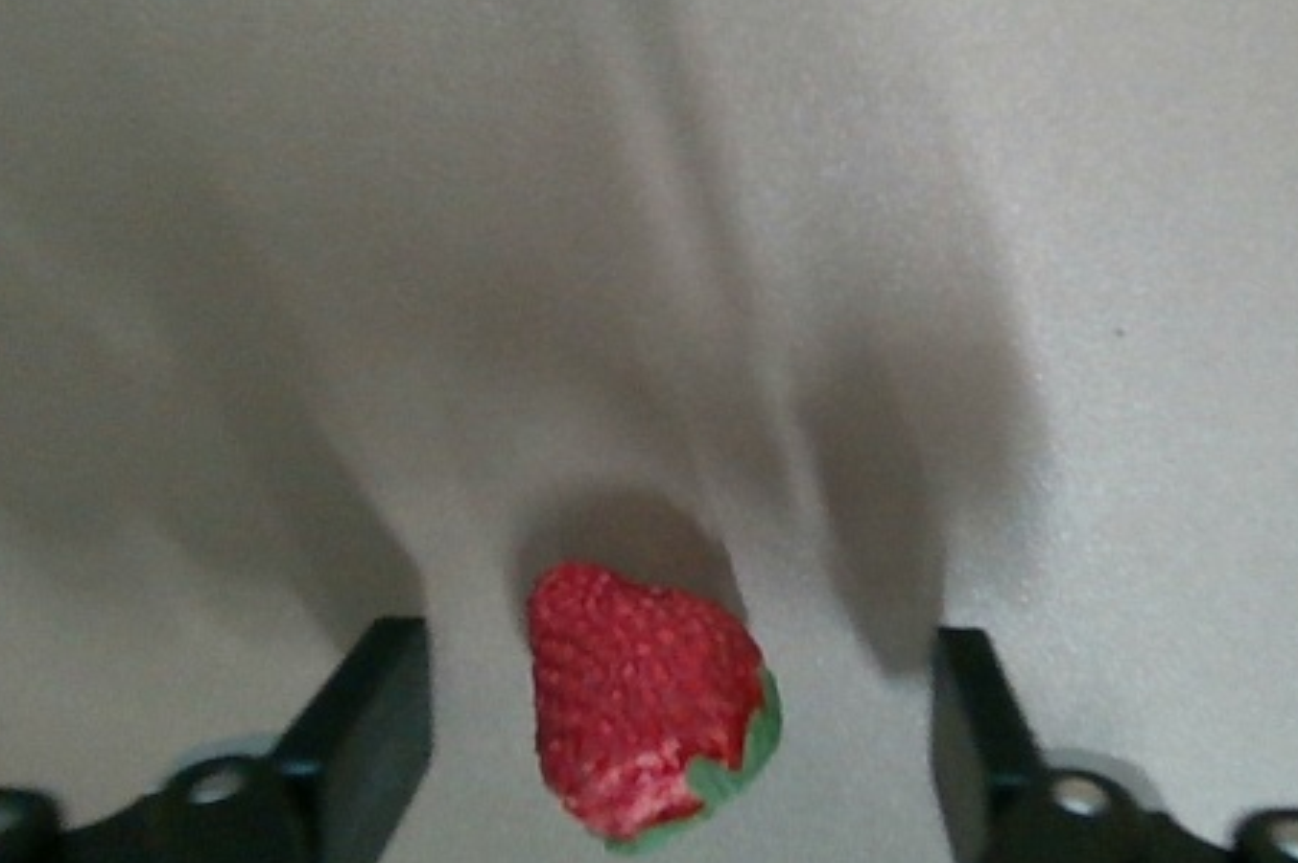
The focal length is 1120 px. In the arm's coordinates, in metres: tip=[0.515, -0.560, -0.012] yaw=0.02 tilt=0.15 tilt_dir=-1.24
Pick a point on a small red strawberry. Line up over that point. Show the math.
Small red strawberry: at (649, 680)
Going straight down, the gripper lands at: (681, 709)
Gap right in the image ≈ -0.004 m
Gap up in the image ≈ 0.022 m
Image right, in the arm's axes = (cos(yaw), sin(yaw)) = (cos(0.02), sin(0.02)) = (1.000, 0.020)
Image up, in the arm's axes = (-sin(yaw), cos(yaw)) = (-0.020, 1.000)
Move = gap right × image right + gap up × image up = -0.004 × (1.000, 0.020) + 0.022 × (-0.020, 1.000) = (-0.004, 0.022) m
Target = tip + move = (0.515, -0.560) + (-0.004, 0.022) = (0.511, -0.538) m
Length of the move = √((-0.004)² + 0.022²) = 0.022 m
Lined up to begin with (within 0.02 m)? 0.022 ≥ 0.02, so no
